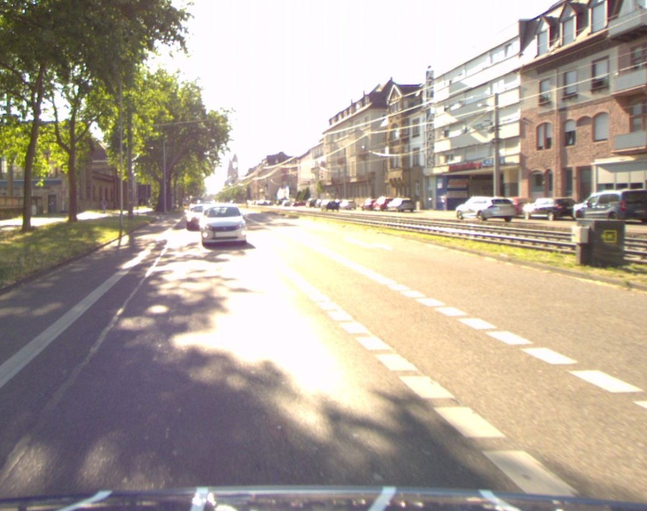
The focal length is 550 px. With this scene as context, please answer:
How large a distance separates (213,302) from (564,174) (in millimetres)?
40910

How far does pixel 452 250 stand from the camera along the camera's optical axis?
16.0 m

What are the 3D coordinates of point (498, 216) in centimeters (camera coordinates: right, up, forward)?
(912, 228, 3365)

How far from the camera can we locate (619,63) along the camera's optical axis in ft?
128

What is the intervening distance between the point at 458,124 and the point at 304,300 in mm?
54800

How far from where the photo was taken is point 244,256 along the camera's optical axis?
16.1 meters

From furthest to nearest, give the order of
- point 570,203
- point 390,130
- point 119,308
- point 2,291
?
point 390,130
point 570,203
point 2,291
point 119,308

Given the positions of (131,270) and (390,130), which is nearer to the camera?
(131,270)

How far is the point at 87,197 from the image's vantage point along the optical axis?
6284 cm

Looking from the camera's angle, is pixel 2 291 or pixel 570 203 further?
pixel 570 203

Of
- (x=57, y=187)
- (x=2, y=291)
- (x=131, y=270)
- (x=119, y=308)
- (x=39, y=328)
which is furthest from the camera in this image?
(x=57, y=187)

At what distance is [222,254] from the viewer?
17081mm

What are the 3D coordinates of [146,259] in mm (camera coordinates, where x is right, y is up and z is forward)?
(-5425, -152, 15875)

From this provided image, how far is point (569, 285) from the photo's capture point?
10632 mm

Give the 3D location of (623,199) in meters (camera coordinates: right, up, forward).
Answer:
(14.72, 3.08, 32.48)

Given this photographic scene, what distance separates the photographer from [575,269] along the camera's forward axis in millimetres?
11856

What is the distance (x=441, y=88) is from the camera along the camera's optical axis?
63913 mm

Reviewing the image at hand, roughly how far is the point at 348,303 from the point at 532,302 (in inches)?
103

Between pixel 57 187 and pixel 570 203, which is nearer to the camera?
pixel 570 203

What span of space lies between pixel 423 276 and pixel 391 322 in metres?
4.26

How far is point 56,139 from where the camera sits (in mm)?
33144

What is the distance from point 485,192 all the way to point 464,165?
270 inches

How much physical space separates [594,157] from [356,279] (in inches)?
1395
